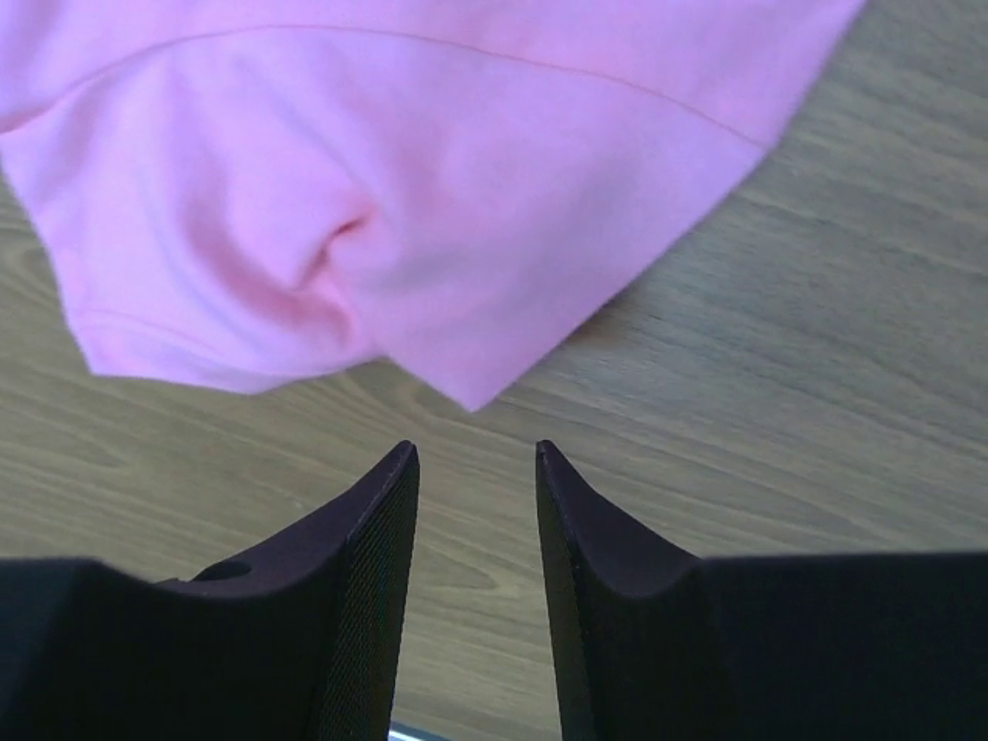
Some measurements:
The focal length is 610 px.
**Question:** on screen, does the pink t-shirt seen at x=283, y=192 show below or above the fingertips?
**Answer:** In the image, the pink t-shirt seen at x=283, y=192 is above the fingertips.

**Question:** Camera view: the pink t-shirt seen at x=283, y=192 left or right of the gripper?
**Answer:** Hmm, left.

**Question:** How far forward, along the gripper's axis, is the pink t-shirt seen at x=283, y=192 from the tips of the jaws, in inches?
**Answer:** 2.3 in or so.

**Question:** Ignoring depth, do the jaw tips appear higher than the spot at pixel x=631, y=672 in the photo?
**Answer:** Yes.

